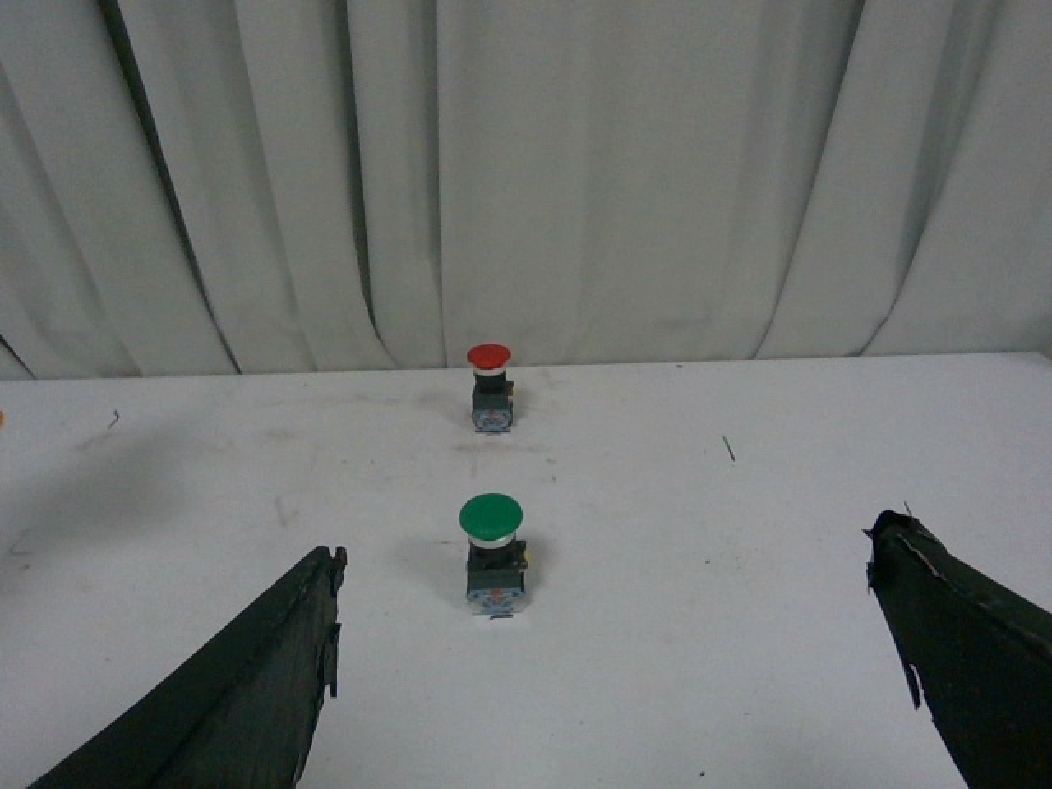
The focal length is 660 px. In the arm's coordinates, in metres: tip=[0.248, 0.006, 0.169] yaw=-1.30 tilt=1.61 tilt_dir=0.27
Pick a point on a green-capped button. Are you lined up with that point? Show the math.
Green-capped button: at (492, 556)
Spot straight below the gripper: below the image
Gap right in the image ≈ -0.035 m
Gap up in the image ≈ 0.231 m
Image right, in the arm's axes = (cos(yaw), sin(yaw)) = (cos(-1.30), sin(-1.30)) = (0.267, -0.964)
Image up, in the arm's axes = (-sin(yaw), cos(yaw)) = (0.964, 0.267)
Move = gap right × image right + gap up × image up = -0.035 × (0.267, -0.964) + 0.231 × (0.964, 0.267) = (0.213, 0.095) m
Goal = tip + move = (0.248, 0.006) + (0.213, 0.095) = (0.461, 0.101) m
Length of the move = √(0.213² + 0.095²) = 0.233 m
Lined up (within 0.02 m)? 0.233 ≥ 0.02, so no
